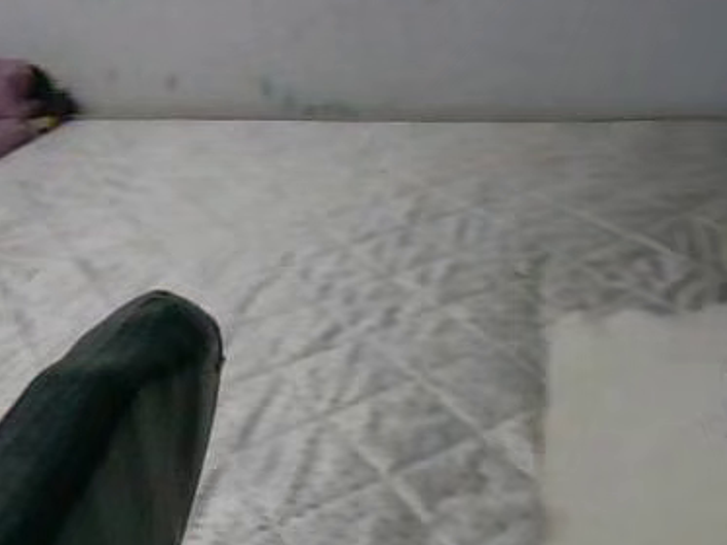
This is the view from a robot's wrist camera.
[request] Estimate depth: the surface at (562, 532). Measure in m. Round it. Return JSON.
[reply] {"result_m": 0.45}
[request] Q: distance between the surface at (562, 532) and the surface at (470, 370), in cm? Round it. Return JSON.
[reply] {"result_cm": 30}
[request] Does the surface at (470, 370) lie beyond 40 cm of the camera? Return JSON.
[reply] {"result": true}
